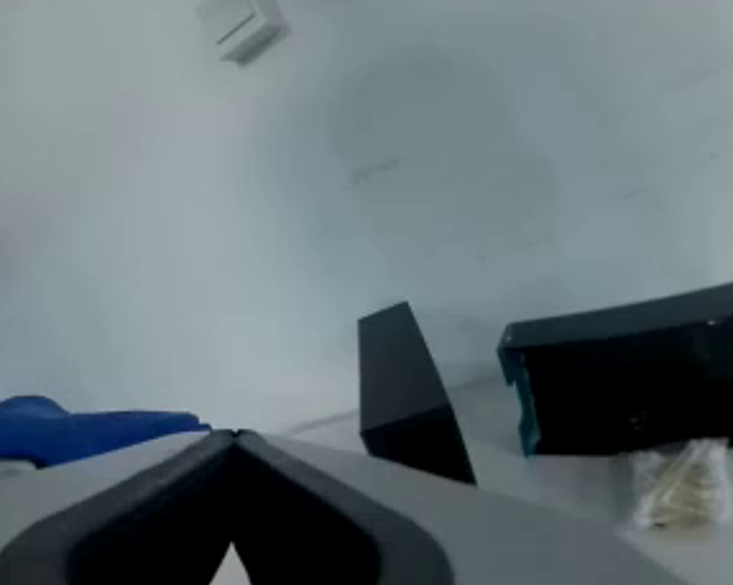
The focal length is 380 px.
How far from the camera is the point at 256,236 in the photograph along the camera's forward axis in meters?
0.549

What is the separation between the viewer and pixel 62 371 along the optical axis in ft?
2.932

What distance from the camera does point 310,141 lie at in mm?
478

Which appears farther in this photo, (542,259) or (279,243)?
(279,243)

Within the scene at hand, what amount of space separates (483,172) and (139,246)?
0.582 meters

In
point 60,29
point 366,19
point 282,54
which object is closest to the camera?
point 366,19

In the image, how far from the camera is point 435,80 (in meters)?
0.420

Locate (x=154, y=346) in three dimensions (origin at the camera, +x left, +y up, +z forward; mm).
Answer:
(424, -121, 710)

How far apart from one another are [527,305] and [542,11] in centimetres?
33.0

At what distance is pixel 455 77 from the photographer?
414 millimetres

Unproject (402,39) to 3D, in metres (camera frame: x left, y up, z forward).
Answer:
(-0.057, 0.287, 0.408)

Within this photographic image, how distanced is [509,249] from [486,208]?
55 mm

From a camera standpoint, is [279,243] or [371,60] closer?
[371,60]

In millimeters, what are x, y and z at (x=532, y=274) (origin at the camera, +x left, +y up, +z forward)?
(-199, 19, 477)

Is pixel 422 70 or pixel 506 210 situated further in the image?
pixel 506 210

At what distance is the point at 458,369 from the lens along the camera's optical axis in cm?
54.5

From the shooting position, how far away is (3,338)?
996mm

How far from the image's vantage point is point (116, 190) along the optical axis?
59.1cm

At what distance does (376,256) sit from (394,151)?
0.135 metres

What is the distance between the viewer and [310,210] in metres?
0.514

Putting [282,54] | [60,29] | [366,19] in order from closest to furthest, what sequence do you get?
[366,19] → [282,54] → [60,29]

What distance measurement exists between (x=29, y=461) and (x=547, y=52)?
1.870 ft

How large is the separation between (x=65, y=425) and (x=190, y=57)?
52.8 centimetres
